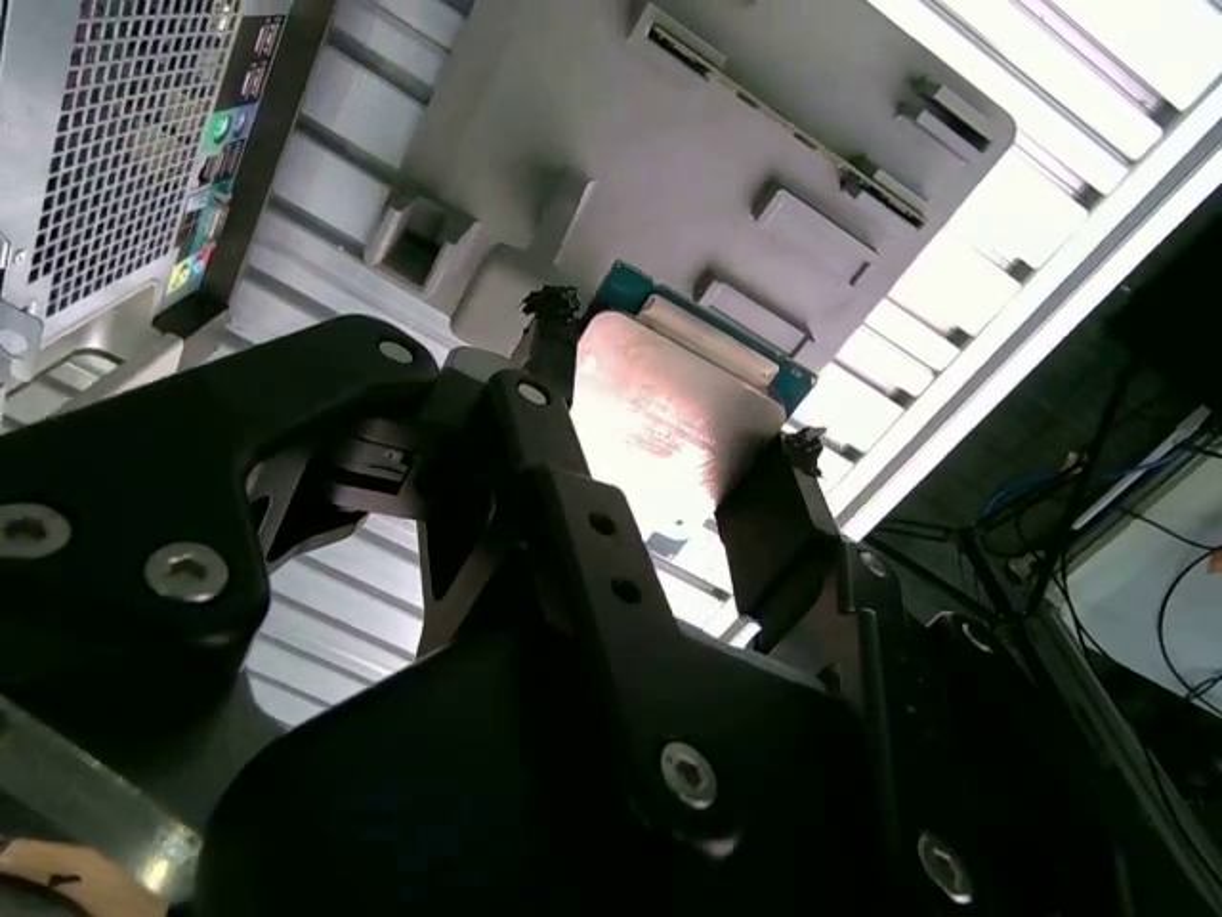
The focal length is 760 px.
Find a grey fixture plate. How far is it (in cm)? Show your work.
Pixel: (558, 100)
Opposite edges: (415, 184), (976, 184)
Apparent size = 976 - 415 = 561 px
Real size ≈ 24.7 cm
Depth = focal length · real size / apparent size = 760 · 24.7 / 561 = 33.5 cm
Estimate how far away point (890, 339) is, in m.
0.37
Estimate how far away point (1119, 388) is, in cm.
124.9
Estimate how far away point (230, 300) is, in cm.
36.6
